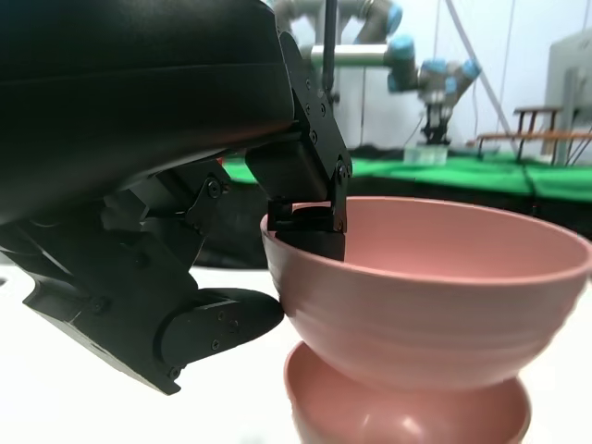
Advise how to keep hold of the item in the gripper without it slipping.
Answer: Pinch the rim firmly and keep it level while moving it slowly.
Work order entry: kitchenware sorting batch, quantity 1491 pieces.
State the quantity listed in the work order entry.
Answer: The work order lists 1491 pieces.
Please give distance of the pink bowl @ x=435, y=296 from the surface at x=377, y=19. Give it in inches. Just the number.
Answer: 68.0
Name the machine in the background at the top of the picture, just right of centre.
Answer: A robot arm with blue joint caps
Estimate the real-world distance between the surface at x=99, y=216 and the surface at x=450, y=252. Give it in inches. Just the number.
Answer: 6.3
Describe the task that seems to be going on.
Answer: The gripper seems to be stacking one pink bowl on another or lifting it off.
